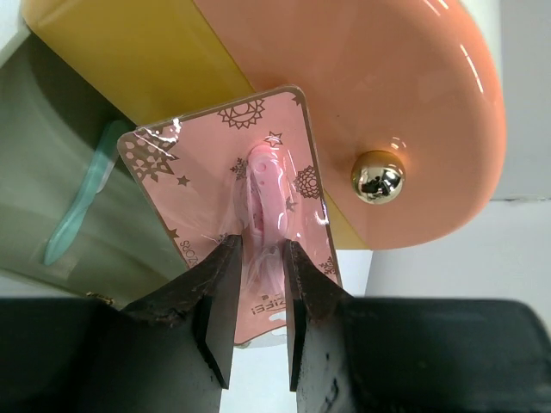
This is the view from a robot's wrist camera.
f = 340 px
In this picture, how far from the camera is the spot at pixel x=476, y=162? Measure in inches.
5.3 inches
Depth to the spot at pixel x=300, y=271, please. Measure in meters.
0.103 meters
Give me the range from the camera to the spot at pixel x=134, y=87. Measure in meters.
0.145 meters
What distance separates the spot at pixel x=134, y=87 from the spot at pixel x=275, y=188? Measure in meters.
0.076 meters
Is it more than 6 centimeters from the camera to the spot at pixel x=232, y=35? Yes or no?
Yes
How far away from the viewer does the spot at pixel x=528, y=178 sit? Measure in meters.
0.669 meters
